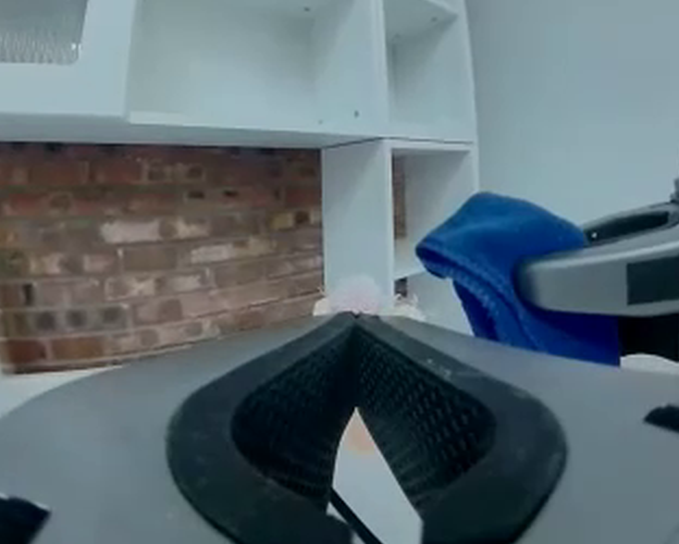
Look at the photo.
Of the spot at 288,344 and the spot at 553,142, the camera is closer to the spot at 288,344.
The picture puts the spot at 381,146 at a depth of 53.4 cm.
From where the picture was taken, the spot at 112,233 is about 58.5 cm away.
